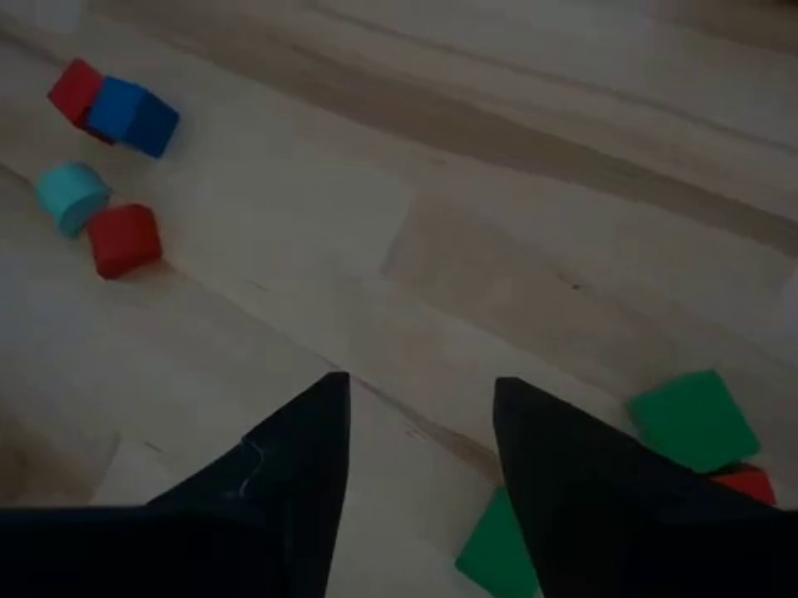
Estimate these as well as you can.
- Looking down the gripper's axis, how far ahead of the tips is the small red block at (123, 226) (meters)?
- The small red block at (123, 226): 0.190 meters.
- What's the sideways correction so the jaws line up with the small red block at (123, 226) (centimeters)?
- Should be 14.7 centimeters to the left.
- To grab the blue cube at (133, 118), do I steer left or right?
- That's left.
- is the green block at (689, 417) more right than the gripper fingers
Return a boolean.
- true
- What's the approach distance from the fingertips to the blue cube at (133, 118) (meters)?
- That'd be 0.206 meters.
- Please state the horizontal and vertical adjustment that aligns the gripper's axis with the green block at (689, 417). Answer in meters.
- It's 0.097 meters to the right and 0.047 meters down.
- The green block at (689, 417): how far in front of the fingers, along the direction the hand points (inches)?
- Looks like 2.5 inches.
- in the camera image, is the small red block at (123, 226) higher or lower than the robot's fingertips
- In the camera image, the small red block at (123, 226) appears higher than the robot's fingertips.
